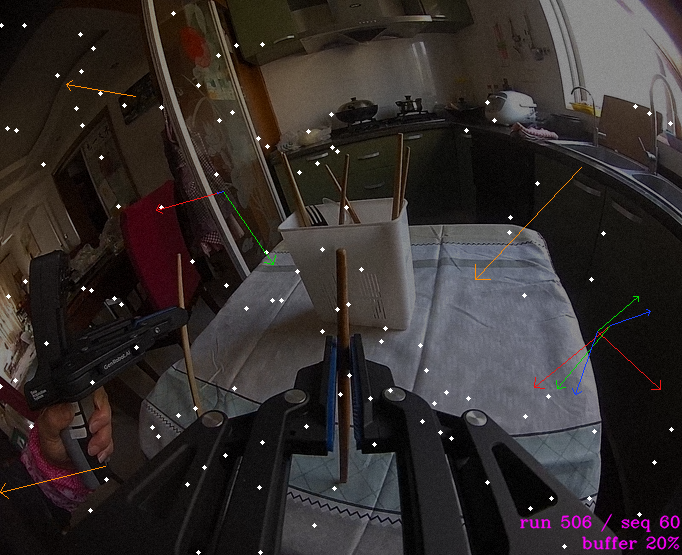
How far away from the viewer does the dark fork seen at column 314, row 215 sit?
12.8 inches

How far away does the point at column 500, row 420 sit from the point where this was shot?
7.8 inches

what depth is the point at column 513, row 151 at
34.3 inches

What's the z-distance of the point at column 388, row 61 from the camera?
61.3 inches

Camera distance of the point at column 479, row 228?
18.4 inches

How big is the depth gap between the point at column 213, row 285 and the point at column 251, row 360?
68.5 inches

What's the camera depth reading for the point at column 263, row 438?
2.4 inches

